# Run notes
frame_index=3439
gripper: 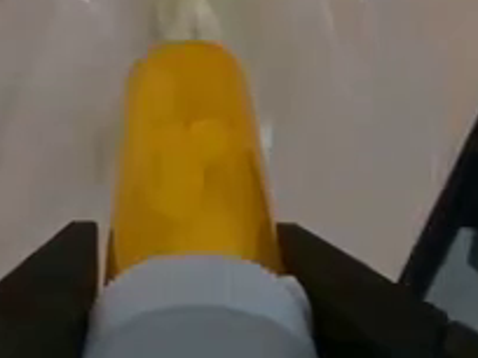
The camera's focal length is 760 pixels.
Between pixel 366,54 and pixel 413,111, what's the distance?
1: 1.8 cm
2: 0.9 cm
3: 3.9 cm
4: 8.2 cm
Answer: 3
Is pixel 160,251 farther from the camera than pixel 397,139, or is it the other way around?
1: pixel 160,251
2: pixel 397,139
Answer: 2
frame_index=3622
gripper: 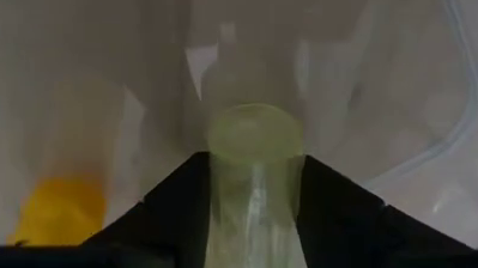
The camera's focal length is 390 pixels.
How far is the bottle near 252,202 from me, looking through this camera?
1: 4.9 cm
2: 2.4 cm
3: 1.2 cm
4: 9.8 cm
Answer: 4
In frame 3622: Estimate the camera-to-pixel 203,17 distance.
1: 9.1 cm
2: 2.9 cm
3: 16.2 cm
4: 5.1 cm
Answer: 1
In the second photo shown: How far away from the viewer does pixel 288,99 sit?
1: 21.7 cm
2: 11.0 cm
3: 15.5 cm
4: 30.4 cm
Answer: 2
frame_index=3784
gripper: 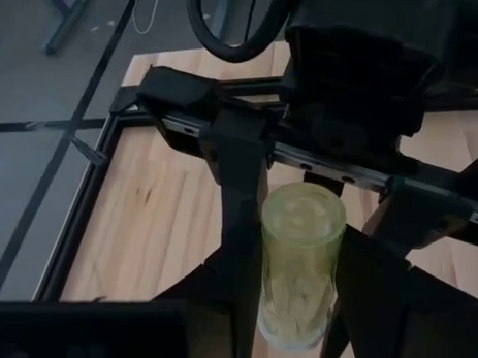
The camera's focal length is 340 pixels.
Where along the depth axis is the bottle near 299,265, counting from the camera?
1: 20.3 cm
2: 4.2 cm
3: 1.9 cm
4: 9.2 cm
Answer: 4
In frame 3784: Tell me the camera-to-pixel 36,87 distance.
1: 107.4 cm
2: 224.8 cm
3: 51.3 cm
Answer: 2
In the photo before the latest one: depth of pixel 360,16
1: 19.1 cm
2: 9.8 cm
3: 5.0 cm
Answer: 2
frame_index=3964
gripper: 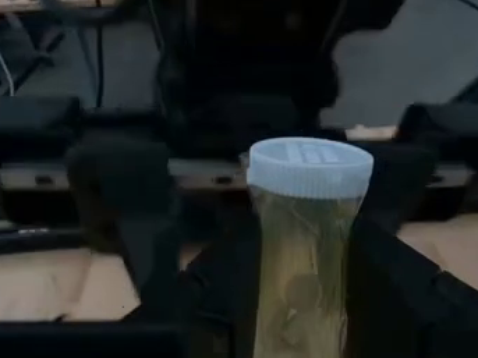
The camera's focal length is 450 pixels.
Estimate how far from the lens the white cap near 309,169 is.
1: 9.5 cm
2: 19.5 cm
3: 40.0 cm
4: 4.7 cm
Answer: 1
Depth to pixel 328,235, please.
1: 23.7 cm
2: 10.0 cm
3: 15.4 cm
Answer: 2
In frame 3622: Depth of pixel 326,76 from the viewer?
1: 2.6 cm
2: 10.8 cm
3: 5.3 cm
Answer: 2
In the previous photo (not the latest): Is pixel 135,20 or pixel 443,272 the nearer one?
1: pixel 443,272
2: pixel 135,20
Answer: 1
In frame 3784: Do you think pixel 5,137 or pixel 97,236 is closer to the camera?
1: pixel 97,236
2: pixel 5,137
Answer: 1
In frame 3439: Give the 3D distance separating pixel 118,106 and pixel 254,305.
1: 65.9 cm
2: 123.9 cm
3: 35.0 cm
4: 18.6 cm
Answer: 4
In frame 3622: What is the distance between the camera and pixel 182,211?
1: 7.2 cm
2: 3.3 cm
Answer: 1
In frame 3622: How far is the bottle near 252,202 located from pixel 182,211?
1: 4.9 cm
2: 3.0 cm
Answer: 2
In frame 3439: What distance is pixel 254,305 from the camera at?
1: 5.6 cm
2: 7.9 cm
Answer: 2
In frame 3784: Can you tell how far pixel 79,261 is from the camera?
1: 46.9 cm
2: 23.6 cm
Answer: 1
